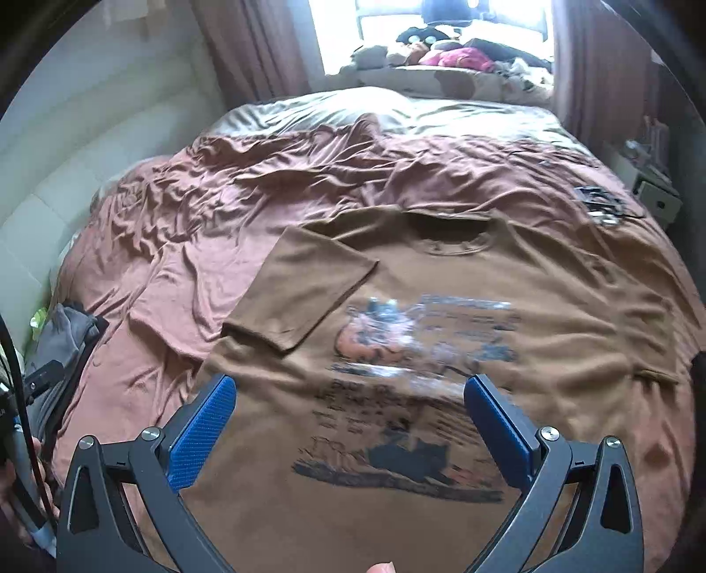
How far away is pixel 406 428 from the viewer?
253 mm

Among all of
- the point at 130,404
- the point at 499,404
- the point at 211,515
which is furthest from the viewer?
the point at 130,404

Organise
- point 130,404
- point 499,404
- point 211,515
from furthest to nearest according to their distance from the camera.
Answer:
point 130,404 > point 211,515 > point 499,404

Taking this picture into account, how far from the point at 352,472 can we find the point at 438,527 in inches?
3.93

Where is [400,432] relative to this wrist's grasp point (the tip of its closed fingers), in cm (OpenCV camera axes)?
(5.2, 9.9, 12.2)

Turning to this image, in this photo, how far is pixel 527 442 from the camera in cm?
6.4

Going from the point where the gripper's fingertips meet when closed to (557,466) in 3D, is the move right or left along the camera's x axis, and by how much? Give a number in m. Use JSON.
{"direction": "right", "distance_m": 0.058}

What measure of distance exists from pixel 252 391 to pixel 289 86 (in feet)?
4.205

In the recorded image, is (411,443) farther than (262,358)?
No

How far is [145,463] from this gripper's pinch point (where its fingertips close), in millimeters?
97

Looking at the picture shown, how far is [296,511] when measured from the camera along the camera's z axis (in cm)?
20.3

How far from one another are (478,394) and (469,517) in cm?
18.1

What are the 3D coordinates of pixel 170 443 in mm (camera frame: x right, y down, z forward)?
(-54, 45, 64)

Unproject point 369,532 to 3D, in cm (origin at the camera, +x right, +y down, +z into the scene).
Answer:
(2.0, 20.9, 18.0)

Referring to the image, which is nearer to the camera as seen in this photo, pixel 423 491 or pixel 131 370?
pixel 423 491

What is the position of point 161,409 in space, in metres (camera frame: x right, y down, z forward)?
(-0.257, 0.158, 0.301)

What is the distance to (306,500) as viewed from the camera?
0.212 meters

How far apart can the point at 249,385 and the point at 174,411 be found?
0.119m

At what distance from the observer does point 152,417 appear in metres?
0.294

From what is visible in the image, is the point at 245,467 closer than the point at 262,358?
Yes

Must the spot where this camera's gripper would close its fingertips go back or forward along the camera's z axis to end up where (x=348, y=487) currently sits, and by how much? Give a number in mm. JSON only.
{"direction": "forward", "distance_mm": 88}

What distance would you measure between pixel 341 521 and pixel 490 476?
14.3 centimetres

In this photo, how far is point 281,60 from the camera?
0.888m

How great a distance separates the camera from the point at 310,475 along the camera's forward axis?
231 millimetres

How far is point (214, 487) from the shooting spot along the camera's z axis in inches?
8.76

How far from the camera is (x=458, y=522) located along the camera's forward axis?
0.557ft

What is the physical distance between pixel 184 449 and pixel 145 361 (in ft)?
1.393
